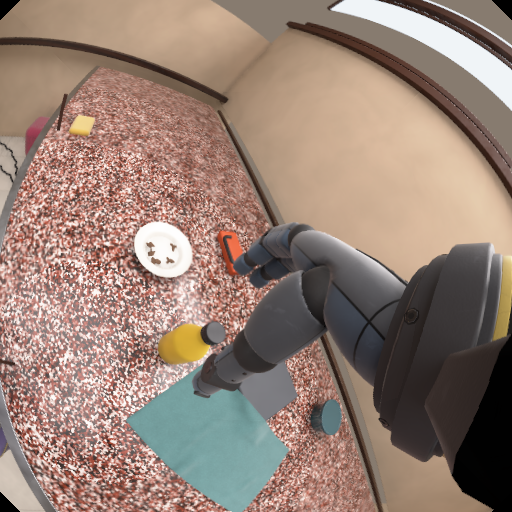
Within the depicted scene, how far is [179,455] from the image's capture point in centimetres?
24.9

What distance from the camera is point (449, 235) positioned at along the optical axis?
0.54m

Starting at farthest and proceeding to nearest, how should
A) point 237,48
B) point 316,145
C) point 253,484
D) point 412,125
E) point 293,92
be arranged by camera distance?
point 237,48 → point 293,92 → point 316,145 → point 412,125 → point 253,484

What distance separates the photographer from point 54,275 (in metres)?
0.27

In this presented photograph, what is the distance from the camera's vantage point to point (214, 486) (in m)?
0.24

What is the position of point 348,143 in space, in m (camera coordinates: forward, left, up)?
(0.816, -0.432, 0.525)

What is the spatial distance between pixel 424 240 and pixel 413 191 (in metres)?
0.20

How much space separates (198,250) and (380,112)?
38.76 inches

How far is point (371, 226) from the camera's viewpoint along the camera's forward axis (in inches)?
30.12

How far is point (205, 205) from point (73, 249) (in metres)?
0.44

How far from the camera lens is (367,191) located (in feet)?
2.53

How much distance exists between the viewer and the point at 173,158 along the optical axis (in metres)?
0.68

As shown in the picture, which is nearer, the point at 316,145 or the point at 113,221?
the point at 113,221

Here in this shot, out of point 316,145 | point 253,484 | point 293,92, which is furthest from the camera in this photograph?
point 293,92

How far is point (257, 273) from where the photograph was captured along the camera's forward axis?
178mm

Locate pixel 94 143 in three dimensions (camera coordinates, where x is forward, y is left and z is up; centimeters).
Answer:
(45.0, 50.4, 35.1)

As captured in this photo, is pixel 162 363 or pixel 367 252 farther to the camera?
pixel 367 252

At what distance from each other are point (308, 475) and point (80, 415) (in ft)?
2.02

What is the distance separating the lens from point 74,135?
40.1cm

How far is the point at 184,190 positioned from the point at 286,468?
0.89 meters

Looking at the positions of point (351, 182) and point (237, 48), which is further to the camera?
point (237, 48)

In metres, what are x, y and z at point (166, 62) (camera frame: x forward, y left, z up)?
(1.032, 0.700, 1.513)

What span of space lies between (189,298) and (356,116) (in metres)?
1.05
